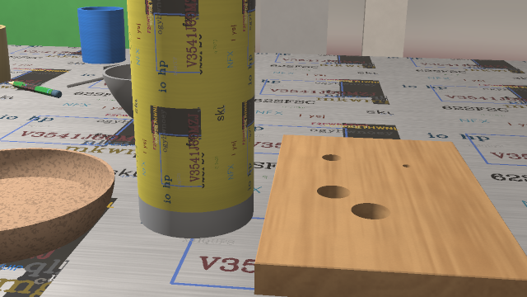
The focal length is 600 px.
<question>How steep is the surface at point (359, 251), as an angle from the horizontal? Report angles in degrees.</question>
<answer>0</answer>
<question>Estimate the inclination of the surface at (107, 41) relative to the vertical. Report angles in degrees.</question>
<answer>1</answer>
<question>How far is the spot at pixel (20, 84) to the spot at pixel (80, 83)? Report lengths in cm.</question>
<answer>6.1</answer>
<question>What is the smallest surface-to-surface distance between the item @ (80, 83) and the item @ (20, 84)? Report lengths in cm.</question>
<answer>3.0</answer>
